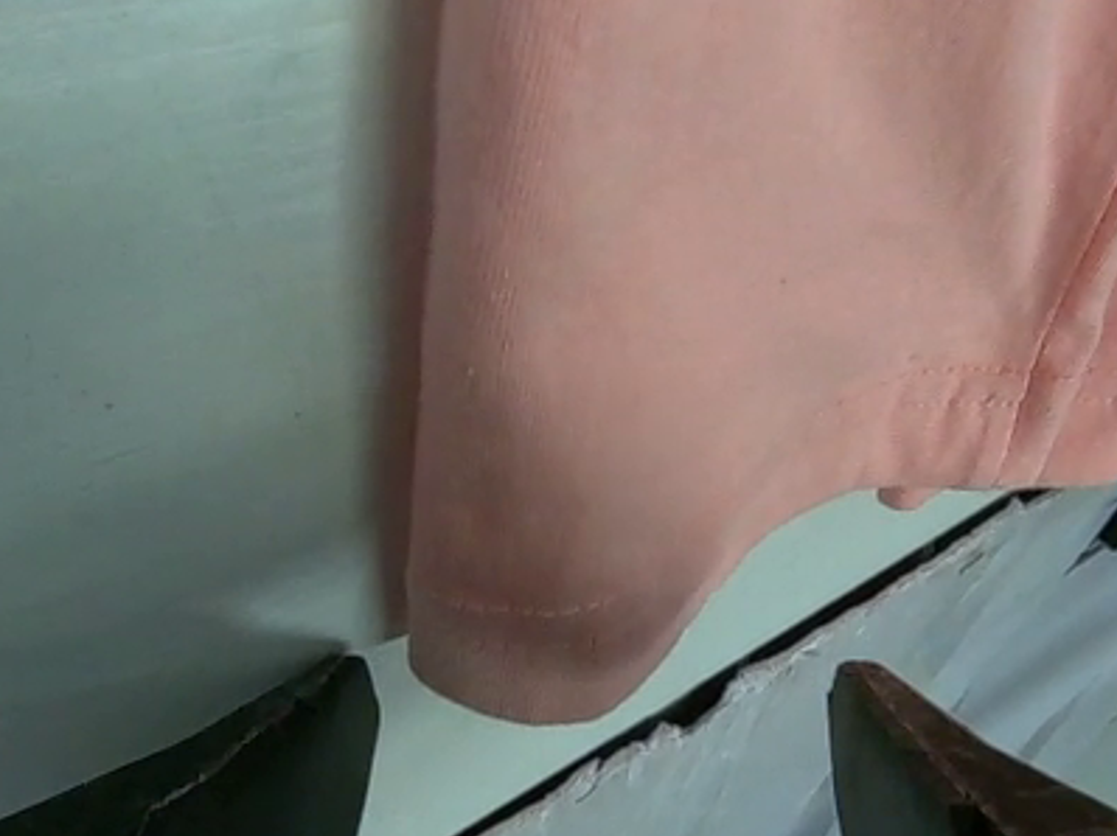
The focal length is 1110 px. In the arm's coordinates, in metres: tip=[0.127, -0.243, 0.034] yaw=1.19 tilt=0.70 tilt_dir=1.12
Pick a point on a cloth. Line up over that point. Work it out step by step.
Cloth: at (851, 180)
Going straight down, the gripper lands at: (579, 667)
Offset right in the image ≈ 0.056 m
Offset up in the image ≈ 0.046 m
Image right, in the arm's axes = (cos(yaw), sin(yaw)) = (cos(1.19), sin(1.19)) = (0.372, 0.928)
Image up, in the arm's axes = (-sin(yaw), cos(yaw)) = (-0.928, 0.372)
Move = offset right * image right + offset up * image up = 0.056 * (0.372, 0.928) + 0.046 * (-0.928, 0.372) = (-0.022, 0.069) m
Goal = tip + move = (0.127, -0.243) + (-0.022, 0.069) = (0.105, -0.174) m
Distance to move = sqrt((-0.022)^2 + 0.069^2) = 0.072 m
Lined up before the move (within 0.02 m)? 0.072 >= 0.02, so no
